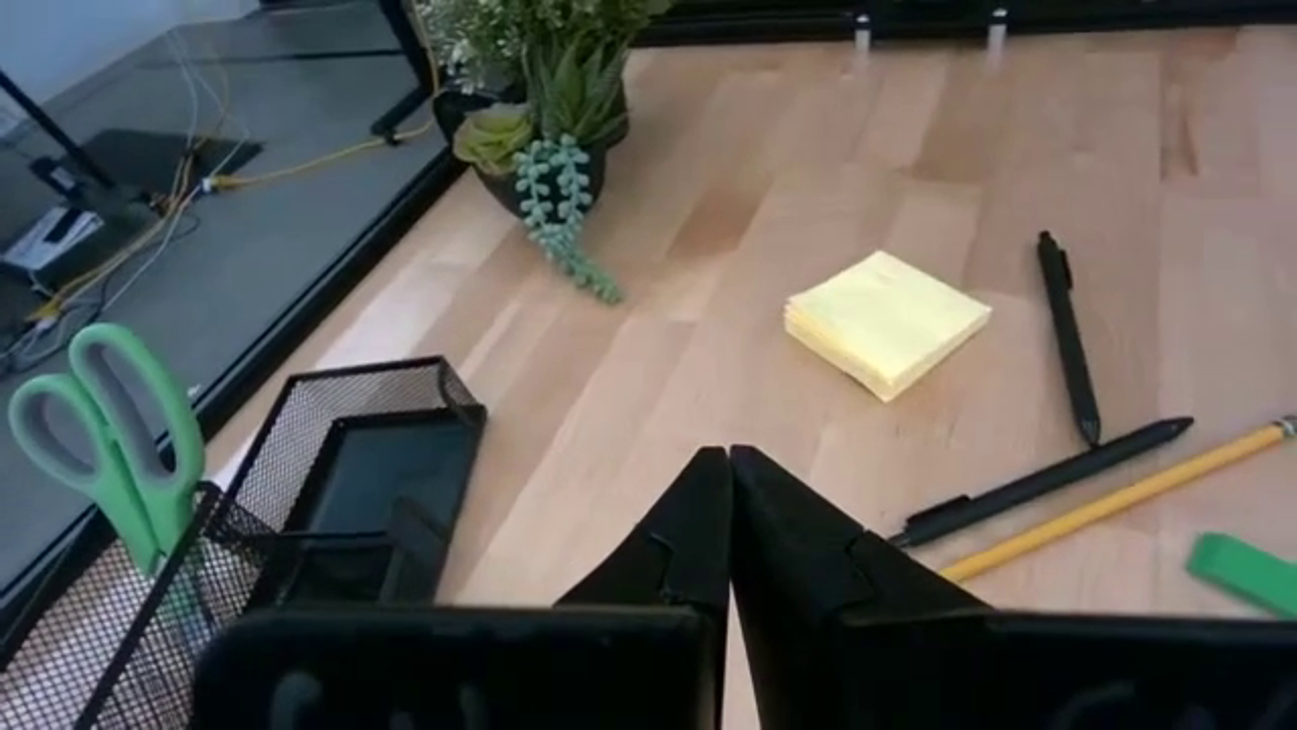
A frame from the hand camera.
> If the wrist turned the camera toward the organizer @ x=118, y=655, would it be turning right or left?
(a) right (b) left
(b)
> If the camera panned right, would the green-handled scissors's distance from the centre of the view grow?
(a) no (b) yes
(b)
